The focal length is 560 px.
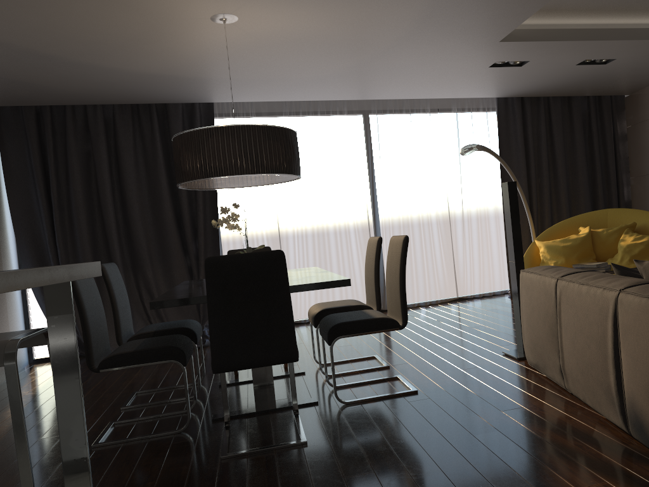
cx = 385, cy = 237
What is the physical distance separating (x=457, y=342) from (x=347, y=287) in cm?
230

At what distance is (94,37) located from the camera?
12.4 ft

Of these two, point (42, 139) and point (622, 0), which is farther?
point (42, 139)

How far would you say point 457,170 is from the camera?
23.6ft

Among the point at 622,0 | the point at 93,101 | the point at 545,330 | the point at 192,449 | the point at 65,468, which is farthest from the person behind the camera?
the point at 93,101

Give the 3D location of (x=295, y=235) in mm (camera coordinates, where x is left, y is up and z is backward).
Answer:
(1054, 28, -6470)

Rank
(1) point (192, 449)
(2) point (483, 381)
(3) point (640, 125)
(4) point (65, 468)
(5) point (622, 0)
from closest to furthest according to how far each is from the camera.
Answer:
(4) point (65, 468), (1) point (192, 449), (2) point (483, 381), (5) point (622, 0), (3) point (640, 125)

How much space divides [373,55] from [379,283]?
201 centimetres

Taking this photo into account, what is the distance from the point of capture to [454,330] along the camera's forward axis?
526cm

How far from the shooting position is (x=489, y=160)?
735 centimetres

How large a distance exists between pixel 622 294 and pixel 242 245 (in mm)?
4720

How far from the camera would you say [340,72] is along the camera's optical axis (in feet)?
17.0

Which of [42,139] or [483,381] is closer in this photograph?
[483,381]

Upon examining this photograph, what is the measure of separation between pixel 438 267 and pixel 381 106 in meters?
2.14

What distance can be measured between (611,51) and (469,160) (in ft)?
7.78

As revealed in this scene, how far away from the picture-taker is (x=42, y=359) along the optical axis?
18.7 ft

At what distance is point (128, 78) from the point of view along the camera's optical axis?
4.76 meters

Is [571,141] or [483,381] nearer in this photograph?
[483,381]

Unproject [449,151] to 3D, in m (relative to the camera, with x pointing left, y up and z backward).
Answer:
(-0.83, 1.12, -7.21)

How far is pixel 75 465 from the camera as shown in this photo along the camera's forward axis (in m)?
1.50

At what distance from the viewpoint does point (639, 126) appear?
7344 millimetres

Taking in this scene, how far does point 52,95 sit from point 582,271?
15.6 feet

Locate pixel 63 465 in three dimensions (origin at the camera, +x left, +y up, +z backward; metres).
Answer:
(0.86, -0.61, -1.49)
